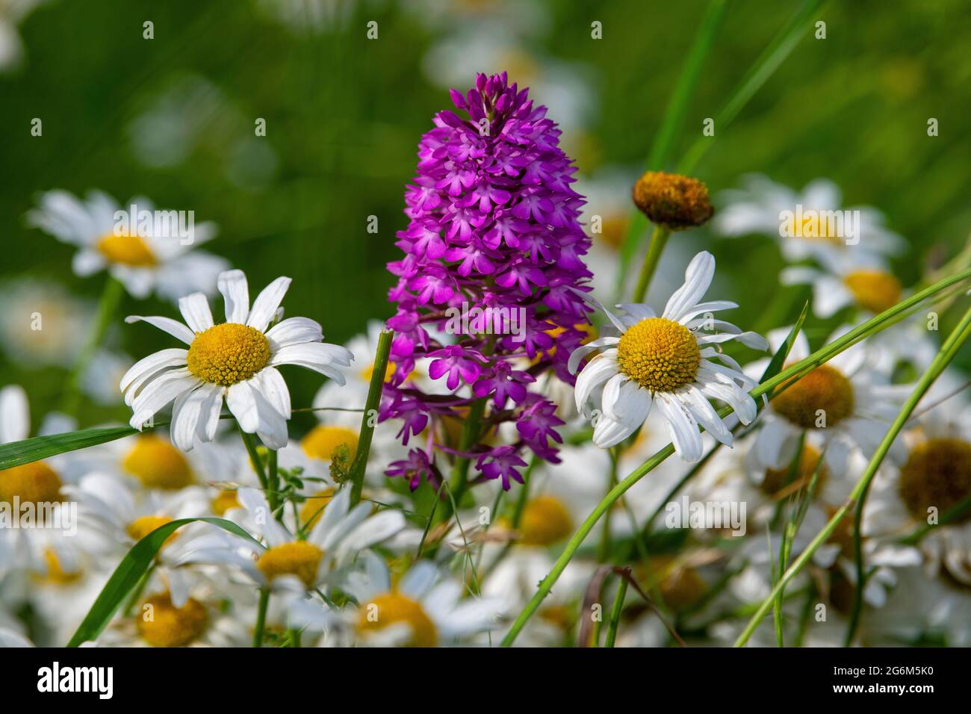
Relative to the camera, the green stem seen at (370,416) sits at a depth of 24.7 cm.
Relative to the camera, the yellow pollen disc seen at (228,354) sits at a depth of 25.3 cm.
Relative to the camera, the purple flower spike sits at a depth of 25.0 cm.
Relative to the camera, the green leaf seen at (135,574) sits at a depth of 25.1 cm.
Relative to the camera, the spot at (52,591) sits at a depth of 32.1 cm.
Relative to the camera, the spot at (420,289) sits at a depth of 24.8 cm.
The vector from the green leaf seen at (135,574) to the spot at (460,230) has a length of 8.3 cm.
